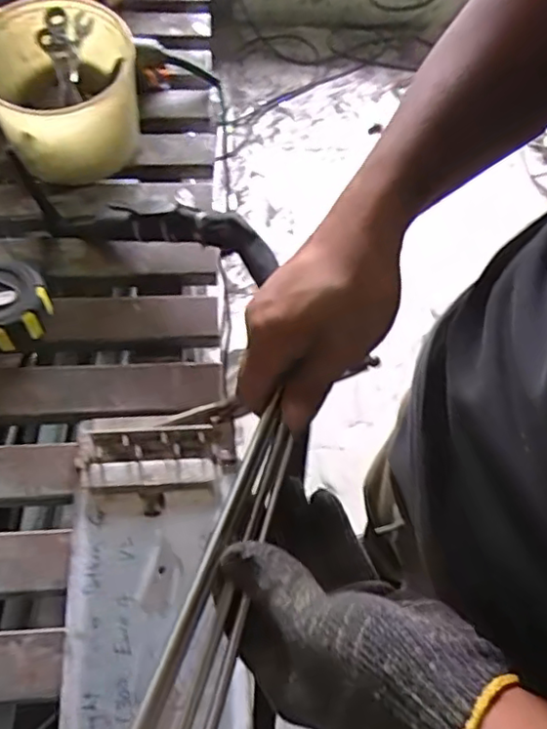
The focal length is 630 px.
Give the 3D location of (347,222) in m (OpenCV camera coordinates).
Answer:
(0.044, -0.084, 0.369)

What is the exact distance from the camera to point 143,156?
2.310 feet

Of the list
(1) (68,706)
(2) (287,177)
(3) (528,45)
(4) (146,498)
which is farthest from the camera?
(2) (287,177)

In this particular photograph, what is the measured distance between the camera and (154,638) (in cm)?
48.6

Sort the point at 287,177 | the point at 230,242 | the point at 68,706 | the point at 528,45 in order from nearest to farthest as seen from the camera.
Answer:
the point at 528,45
the point at 68,706
the point at 230,242
the point at 287,177

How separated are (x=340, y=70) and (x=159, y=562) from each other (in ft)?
6.284

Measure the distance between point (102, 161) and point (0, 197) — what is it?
11.4 centimetres

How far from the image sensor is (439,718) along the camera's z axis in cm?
28.2

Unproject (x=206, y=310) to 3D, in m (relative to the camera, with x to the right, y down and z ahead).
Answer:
(-0.066, -0.054, 0.624)

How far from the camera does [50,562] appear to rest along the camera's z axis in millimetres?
504

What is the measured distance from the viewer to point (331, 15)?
1983mm

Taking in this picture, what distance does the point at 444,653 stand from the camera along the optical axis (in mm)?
305

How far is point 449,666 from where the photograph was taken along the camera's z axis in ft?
0.984

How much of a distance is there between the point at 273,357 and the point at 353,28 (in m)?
1.982

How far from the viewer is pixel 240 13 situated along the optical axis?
2.126 meters

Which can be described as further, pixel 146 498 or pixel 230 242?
pixel 230 242

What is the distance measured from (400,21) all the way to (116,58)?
167.6cm

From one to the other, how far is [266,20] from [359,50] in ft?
1.064

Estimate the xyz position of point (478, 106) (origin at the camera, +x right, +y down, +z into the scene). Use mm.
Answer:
(120, -152, 366)

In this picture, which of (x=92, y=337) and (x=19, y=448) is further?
(x=92, y=337)

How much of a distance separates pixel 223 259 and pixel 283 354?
248mm

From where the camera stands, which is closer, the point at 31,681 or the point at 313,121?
the point at 31,681

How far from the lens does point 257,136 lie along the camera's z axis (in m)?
1.901
